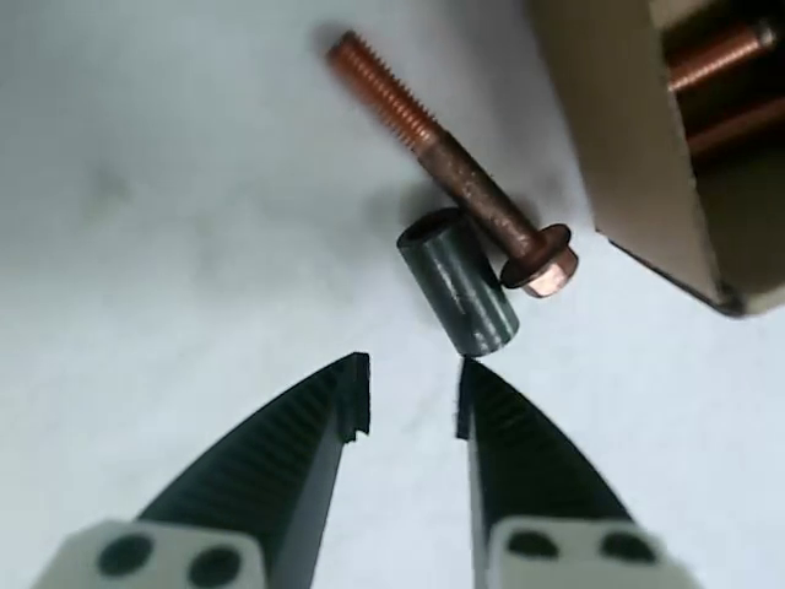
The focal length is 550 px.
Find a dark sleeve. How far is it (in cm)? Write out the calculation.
Pixel: (456, 281)
Opposite edges: (422, 216), (497, 348)
Size in the image = √((497 − 422)² + (348 − 216)²) = 152 px
Physical size ≈ 3.8 cm
Distance = focal length × physical size ÷ size in the image = 550 × 3.8 ÷ 152 = 13.8 cm
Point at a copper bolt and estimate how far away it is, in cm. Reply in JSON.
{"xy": [442, 153], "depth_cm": 12.5}
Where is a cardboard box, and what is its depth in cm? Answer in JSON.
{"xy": [620, 136], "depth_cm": 11.0}
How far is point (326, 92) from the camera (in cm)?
12.7
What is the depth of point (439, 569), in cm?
18.3
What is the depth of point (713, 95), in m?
0.132
